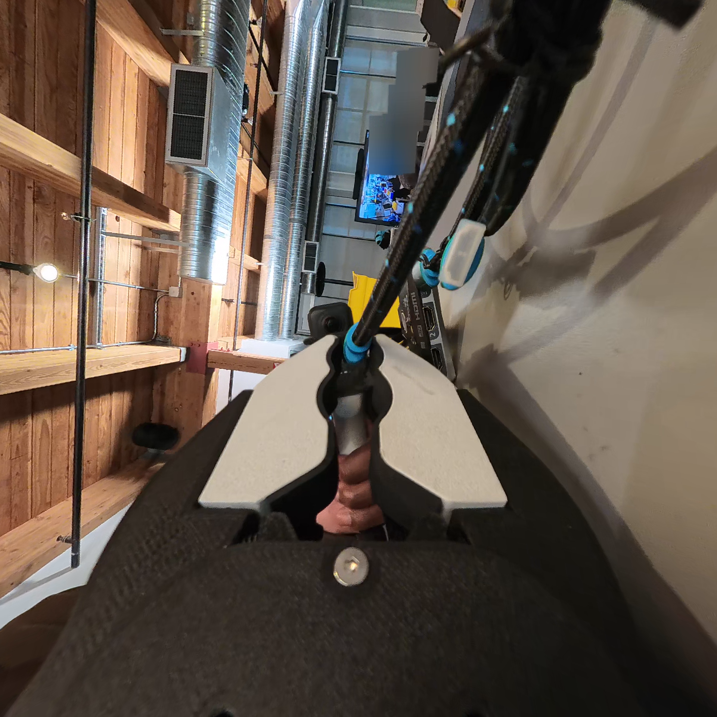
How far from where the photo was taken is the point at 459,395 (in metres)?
0.092

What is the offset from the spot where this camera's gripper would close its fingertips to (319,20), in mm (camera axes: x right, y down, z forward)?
(-616, -5388, 4656)

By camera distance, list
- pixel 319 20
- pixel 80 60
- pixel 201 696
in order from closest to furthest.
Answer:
pixel 201 696, pixel 80 60, pixel 319 20

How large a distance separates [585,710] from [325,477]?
2.04 inches

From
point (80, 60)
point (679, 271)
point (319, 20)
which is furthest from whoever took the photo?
point (319, 20)

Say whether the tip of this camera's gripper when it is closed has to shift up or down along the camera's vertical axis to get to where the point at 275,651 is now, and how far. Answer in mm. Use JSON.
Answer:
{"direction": "down", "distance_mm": 48}

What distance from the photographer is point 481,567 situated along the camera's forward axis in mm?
50

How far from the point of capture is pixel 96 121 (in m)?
2.246

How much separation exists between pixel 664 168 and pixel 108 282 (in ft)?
10.814

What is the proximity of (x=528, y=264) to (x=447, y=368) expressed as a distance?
81mm

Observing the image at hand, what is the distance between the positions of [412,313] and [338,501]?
15.2 centimetres

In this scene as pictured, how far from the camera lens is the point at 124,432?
2.912 meters

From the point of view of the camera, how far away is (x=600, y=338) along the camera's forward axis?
0.247 feet

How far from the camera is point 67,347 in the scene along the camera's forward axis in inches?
89.50

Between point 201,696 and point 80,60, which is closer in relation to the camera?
point 201,696

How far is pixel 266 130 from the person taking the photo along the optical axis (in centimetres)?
488.6

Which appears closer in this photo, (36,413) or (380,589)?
(380,589)

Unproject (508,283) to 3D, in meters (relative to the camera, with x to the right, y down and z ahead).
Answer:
(0.067, -0.033, 0.134)

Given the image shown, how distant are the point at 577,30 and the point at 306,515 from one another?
0.107 metres

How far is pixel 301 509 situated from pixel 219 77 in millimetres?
3196

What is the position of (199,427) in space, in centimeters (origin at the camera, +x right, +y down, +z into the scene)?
(-174.5, 75.7, 330.4)

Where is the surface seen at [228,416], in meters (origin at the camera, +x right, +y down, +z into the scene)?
(-0.037, 0.016, 0.085)

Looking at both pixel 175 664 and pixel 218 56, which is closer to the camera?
pixel 175 664

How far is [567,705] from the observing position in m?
0.037

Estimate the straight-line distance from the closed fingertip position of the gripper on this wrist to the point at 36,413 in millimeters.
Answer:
3001

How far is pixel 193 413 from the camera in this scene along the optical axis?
129.10 inches

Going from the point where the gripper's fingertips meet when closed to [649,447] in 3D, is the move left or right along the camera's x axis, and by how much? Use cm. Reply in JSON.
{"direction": "right", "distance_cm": 5.8}
